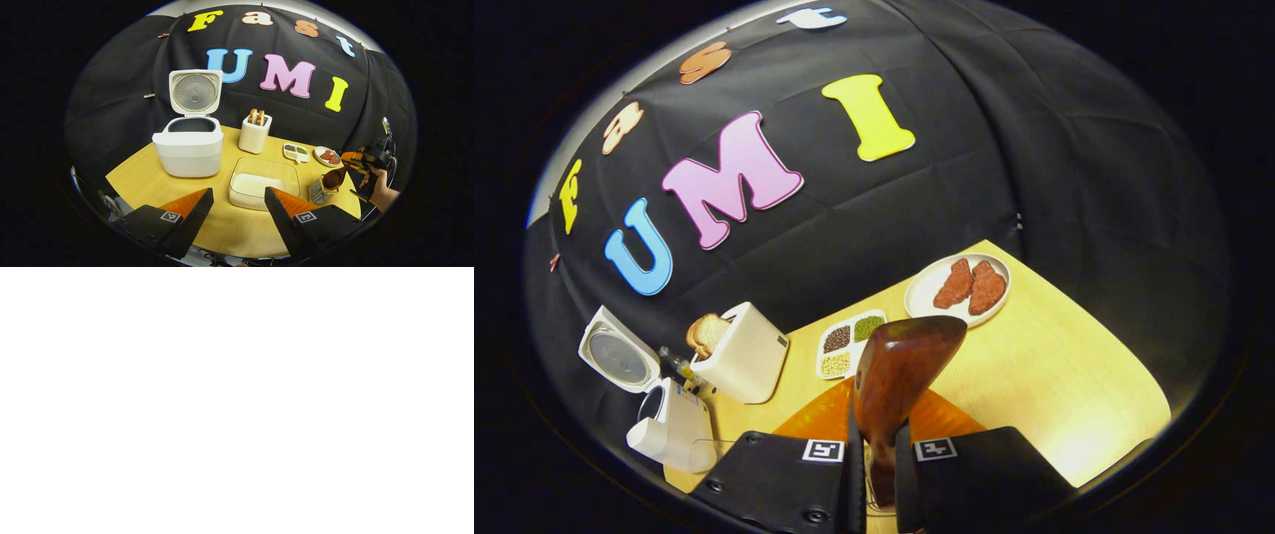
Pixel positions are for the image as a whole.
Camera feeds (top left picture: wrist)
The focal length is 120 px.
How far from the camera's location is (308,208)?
80mm

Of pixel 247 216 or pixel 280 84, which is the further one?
pixel 280 84

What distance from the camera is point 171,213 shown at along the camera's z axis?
0.069 meters

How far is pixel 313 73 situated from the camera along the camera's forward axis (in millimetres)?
539

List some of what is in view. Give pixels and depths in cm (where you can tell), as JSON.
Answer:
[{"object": "divided dish", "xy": [297, 152], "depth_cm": 59.7}, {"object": "wire chopstick holder", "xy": [319, 187]}, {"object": "toaster", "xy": [255, 134], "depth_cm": 51.6}, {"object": "table", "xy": [140, 177]}, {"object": "rice cooker", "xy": [188, 150], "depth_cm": 30.2}, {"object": "rice tray", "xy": [263, 182], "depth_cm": 39.4}]

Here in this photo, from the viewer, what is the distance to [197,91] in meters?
0.462

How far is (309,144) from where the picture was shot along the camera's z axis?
0.758 meters

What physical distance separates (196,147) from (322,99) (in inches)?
31.13

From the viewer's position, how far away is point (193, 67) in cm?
68.1

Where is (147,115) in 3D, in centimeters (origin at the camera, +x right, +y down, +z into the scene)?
(-76.7, -19.8, 78.3)

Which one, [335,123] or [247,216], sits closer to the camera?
[247,216]

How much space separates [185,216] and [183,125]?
48.1cm

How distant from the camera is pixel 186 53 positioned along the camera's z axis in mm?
614

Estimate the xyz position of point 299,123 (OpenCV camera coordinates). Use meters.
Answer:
(0.418, -0.100, 0.719)

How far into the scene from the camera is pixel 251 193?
1.099ft

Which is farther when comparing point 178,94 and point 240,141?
point 240,141

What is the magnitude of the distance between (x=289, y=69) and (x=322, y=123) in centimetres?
46.5

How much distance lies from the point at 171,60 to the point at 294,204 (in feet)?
3.576
